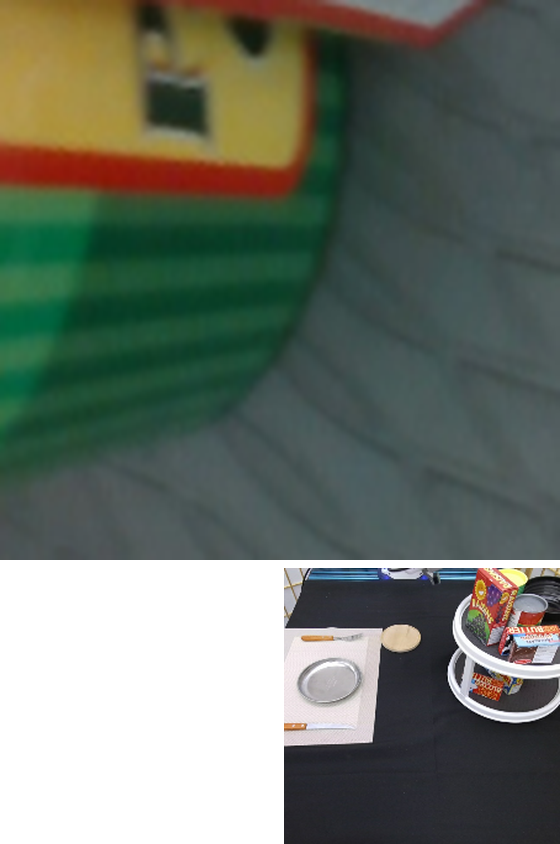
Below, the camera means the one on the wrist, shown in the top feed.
What is the depth value of the point at (56, 172)? -> Approximately 10.0 cm
Report the depth value at the point at (85, 143). -> Approximately 10.3 cm
Say the depth of the point at (187, 420). -> Approximately 14.7 cm
Quick one: depth of the point at (416, 435)? -> Approximately 14.5 cm
What's the range from the camera to the point at (265, 143)? -> Approximately 12.9 cm
